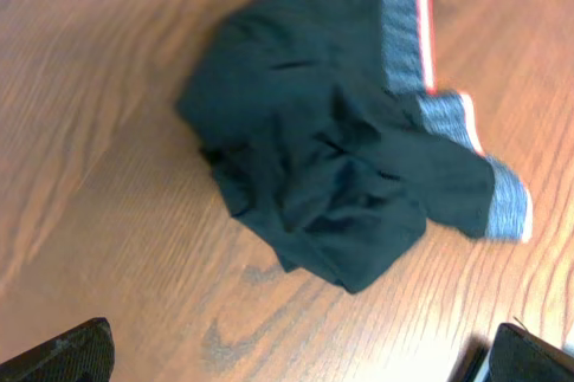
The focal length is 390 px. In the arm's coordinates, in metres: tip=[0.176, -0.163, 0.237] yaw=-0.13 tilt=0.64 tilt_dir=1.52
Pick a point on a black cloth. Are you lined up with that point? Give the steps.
Black cloth: pixel (335, 173)
Going straight down, the gripper lands at: (319, 308)
Error right in the image: about 0.014 m
Error up in the image: about 0.110 m
Image right, in the arm's axes = (cos(yaw), sin(yaw)) = (cos(-0.13), sin(-0.13)) = (0.992, -0.130)
Image up, in the arm's axes = (-sin(yaw), cos(yaw)) = (0.130, 0.992)
Move = error right * image right + error up * image up = 0.014 * (0.992, -0.130) + 0.110 * (0.130, 0.992) = (0.028, 0.107) m
Target = tip + move = (0.176, -0.163) + (0.028, 0.107) = (0.204, -0.056) m
Length of the move = sqrt(0.028^2 + 0.107^2) = 0.111 m
Lined up (within 0.02 m)? 0.111 >= 0.02, so no
